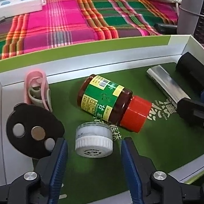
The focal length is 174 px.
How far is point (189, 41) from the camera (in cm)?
19.7
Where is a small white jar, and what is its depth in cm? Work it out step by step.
Position in the image: (93, 138)
Edges: (75, 139), (112, 139)
Size in the image = 112 − 75 = 37 px
True size ≈ 2.6 cm
Distance = focal length × true size ÷ size in the image = 174 × 2.6 ÷ 37 = 12.2 cm
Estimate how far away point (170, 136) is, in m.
0.14
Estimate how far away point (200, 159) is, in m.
0.13
